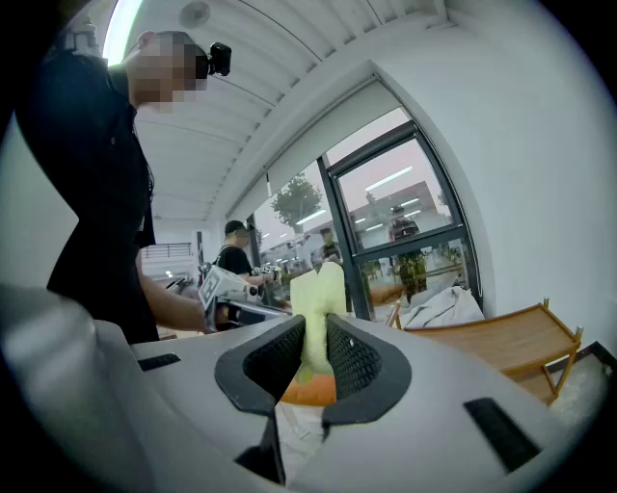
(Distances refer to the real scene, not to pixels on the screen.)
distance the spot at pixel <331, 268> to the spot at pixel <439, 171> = 116.8 cm
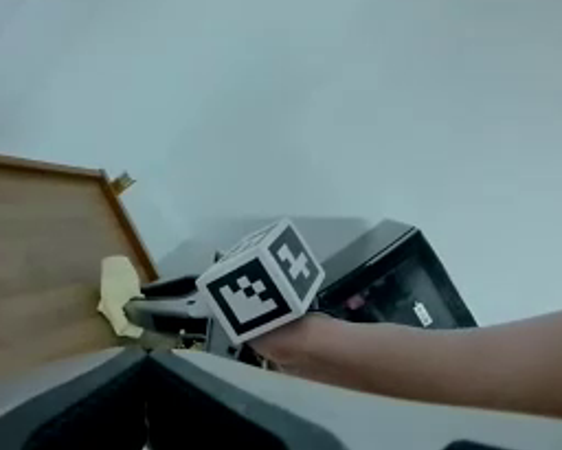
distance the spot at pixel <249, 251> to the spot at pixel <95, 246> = 21.7 cm
